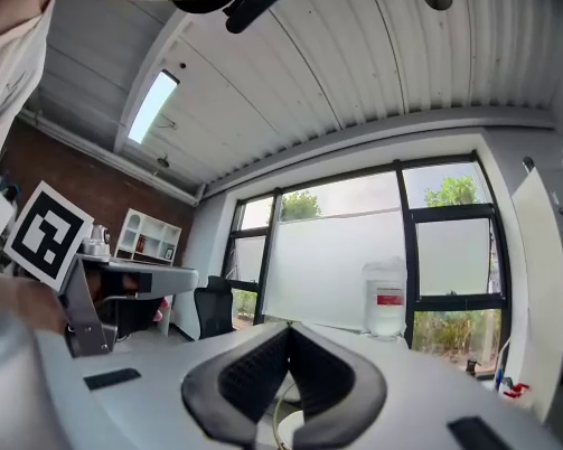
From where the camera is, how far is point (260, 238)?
99.61 inches

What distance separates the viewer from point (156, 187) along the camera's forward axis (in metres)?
2.80

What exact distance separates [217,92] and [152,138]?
56.33 inches

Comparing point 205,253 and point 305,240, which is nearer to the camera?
point 305,240

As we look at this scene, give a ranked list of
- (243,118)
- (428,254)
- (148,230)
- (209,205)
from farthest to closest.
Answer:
(209,205) → (148,230) → (243,118) → (428,254)

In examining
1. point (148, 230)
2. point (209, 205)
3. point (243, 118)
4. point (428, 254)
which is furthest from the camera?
point (209, 205)

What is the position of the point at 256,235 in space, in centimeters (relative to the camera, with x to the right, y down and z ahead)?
(-37.2, 15.8, 252.5)

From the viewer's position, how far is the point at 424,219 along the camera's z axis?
124.8cm

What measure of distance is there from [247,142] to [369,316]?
7.604 feet

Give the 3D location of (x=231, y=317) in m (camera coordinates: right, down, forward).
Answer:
(-0.544, 0.968, 1.594)

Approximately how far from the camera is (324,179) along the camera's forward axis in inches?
84.27

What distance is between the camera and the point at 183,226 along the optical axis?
321.6 cm

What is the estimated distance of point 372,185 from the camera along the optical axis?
1.75 metres

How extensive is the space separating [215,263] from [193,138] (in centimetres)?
189.9

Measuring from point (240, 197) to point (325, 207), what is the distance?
1640mm

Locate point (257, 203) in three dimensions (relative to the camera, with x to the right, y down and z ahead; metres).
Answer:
(-0.399, -0.374, 2.854)

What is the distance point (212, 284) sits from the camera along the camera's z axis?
1508 millimetres

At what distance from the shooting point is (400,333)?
73.6cm

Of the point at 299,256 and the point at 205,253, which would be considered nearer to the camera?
the point at 299,256

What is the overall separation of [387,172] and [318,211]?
0.93 m

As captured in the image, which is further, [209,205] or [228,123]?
[209,205]

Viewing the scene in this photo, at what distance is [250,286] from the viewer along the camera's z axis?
7.187ft

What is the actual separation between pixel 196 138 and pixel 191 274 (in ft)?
8.49
